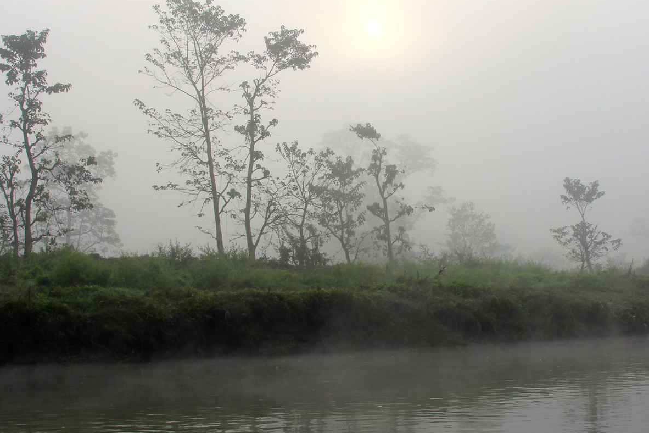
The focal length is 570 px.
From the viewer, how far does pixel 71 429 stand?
374cm

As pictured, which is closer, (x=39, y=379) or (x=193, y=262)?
(x=39, y=379)

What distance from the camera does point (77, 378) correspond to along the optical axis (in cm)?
747

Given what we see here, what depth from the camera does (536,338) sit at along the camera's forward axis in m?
11.7

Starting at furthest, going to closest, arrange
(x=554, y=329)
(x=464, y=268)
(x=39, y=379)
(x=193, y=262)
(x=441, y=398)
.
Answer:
(x=464, y=268), (x=193, y=262), (x=554, y=329), (x=39, y=379), (x=441, y=398)

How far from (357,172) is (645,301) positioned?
1235cm

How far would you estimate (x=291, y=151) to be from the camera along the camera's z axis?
22491 mm

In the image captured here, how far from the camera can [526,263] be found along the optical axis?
2259cm

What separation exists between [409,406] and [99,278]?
383 inches

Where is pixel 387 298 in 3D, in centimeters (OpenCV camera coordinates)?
(127, 163, 1148)

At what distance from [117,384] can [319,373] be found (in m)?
2.29

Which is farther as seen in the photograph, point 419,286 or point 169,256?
point 169,256

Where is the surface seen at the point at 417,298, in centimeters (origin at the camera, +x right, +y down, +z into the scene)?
(195, 171, 1192)

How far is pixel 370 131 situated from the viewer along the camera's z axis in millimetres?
23933

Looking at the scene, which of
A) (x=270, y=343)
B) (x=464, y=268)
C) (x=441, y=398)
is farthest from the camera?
(x=464, y=268)

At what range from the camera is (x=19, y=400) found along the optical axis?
529cm

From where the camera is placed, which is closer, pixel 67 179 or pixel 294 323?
pixel 294 323

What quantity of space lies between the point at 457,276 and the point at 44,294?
1051 cm

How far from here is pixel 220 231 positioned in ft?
65.9

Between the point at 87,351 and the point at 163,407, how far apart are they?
5173 millimetres

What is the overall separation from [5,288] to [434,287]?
8.58 metres

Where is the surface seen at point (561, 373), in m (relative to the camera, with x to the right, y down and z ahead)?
(2.51, 1.66, 5.99)

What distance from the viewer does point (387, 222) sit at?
72.2ft
